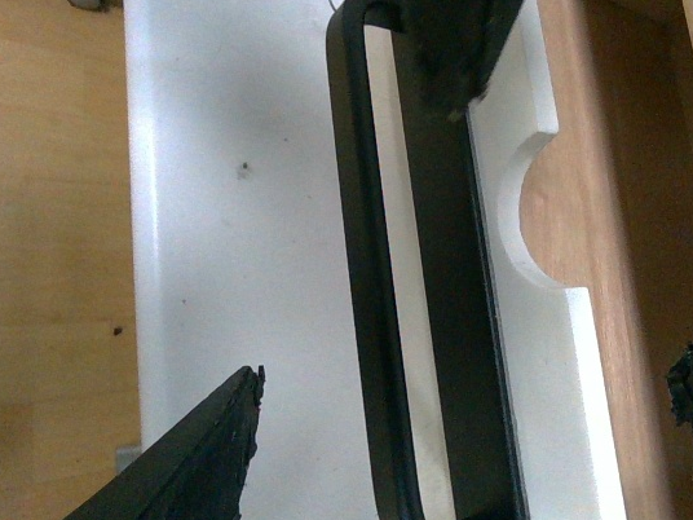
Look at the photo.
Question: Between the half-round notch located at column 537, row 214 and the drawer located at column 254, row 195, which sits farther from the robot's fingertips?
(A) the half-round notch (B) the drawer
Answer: (B)

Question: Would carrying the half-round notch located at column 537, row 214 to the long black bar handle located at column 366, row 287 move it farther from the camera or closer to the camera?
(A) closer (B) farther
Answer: (A)

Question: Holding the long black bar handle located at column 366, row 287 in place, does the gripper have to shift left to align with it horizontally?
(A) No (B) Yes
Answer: (B)

